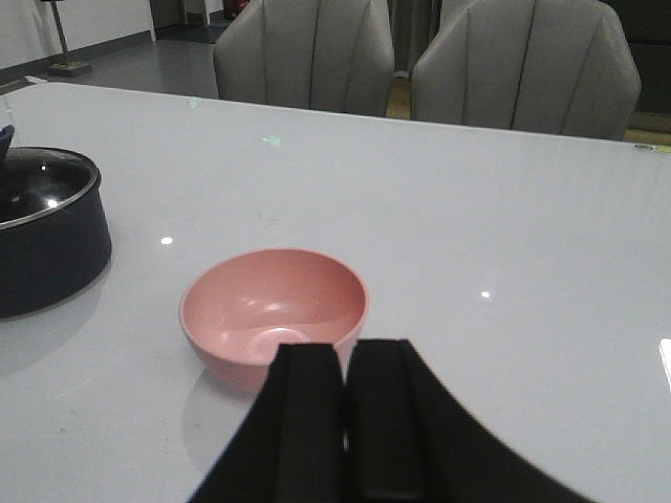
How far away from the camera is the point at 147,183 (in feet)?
2.17

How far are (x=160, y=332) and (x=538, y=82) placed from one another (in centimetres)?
106.1

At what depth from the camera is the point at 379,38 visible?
48.53 inches

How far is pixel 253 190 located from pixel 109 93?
1.743 ft

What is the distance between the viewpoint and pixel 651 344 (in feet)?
1.38

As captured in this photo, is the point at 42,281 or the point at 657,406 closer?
the point at 657,406

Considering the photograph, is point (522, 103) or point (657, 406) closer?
point (657, 406)

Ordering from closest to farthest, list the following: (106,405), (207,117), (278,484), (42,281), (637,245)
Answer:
(278,484) → (106,405) → (42,281) → (637,245) → (207,117)

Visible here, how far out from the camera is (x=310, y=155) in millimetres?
751

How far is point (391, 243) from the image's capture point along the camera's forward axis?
1.799 ft

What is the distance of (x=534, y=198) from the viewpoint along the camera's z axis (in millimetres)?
641

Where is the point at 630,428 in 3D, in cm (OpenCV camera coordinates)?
(20.0, 12.7, 35.0)

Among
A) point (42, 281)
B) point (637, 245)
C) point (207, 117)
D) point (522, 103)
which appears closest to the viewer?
point (42, 281)

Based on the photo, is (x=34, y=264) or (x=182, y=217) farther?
(x=182, y=217)

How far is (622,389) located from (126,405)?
35.5 centimetres

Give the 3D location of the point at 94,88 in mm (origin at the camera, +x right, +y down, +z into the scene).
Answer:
(-473, -298, 1032)

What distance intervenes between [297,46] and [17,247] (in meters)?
1.10

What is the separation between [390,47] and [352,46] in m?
0.11

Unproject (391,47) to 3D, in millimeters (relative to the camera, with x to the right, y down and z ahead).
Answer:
(138, -453, 1227)

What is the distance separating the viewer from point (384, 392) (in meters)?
0.09

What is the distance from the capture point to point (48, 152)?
1.713ft

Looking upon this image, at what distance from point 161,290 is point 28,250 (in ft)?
0.36

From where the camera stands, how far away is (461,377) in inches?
15.23
